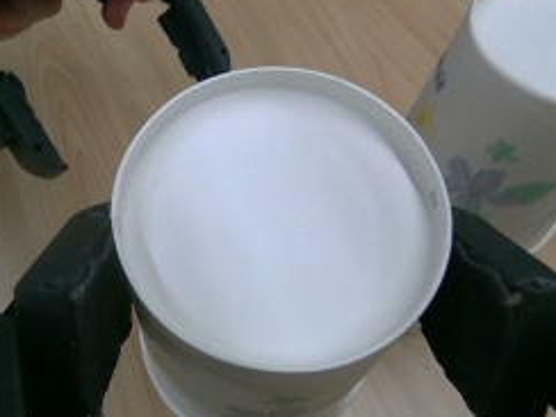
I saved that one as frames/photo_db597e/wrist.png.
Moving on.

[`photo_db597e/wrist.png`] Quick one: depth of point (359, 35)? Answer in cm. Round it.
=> 38 cm
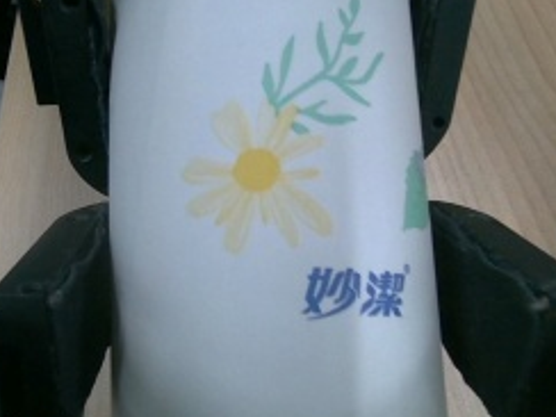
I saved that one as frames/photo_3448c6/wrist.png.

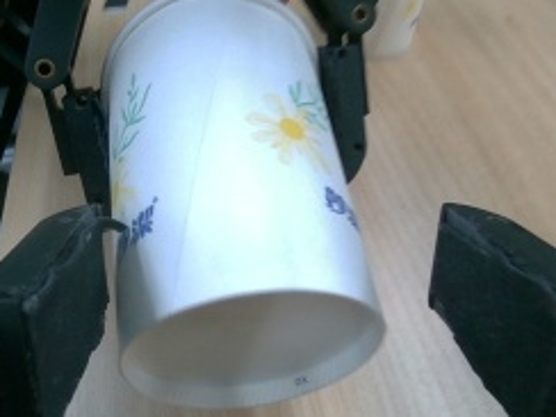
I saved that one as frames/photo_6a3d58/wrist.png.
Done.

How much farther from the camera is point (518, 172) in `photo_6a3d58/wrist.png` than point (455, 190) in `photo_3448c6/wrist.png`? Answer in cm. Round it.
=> 9 cm
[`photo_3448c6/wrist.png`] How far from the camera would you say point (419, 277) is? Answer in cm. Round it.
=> 7 cm
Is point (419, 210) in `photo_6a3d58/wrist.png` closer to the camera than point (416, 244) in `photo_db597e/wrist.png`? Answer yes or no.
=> No
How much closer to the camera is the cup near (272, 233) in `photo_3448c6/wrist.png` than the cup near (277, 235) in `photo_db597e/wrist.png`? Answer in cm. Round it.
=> 2 cm
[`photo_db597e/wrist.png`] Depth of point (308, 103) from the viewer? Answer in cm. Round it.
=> 10 cm
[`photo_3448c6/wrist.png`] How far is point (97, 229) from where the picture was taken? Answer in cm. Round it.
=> 8 cm
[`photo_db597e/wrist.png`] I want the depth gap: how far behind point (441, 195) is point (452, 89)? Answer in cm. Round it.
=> 6 cm
